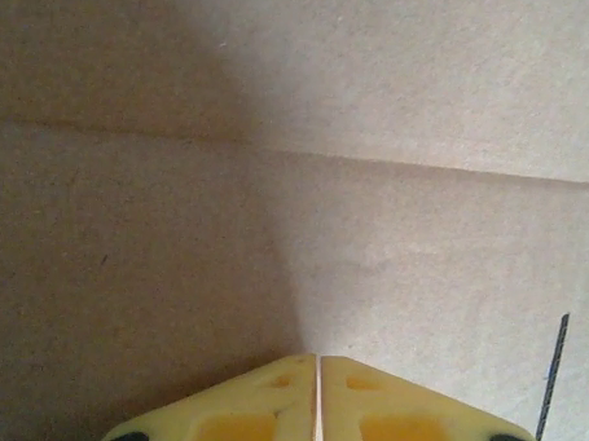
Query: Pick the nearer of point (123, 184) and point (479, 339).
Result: From the camera's viewpoint, the closer of point (123, 184) and point (479, 339) is point (123, 184).
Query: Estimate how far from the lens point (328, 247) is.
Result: From the lens, point (328, 247) is about 10.2 centimetres away.
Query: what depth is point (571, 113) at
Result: The camera sees point (571, 113) at a depth of 15.9 centimetres.
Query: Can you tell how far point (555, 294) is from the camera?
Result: The depth of point (555, 294) is 18.4 centimetres.
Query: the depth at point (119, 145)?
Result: Point (119, 145) lies at roughly 7.1 centimetres from the camera.
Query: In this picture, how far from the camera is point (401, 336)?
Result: Point (401, 336) has a depth from the camera of 12.6 centimetres.
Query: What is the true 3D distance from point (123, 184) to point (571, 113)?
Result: The distance of point (123, 184) from point (571, 113) is about 14.5 centimetres.
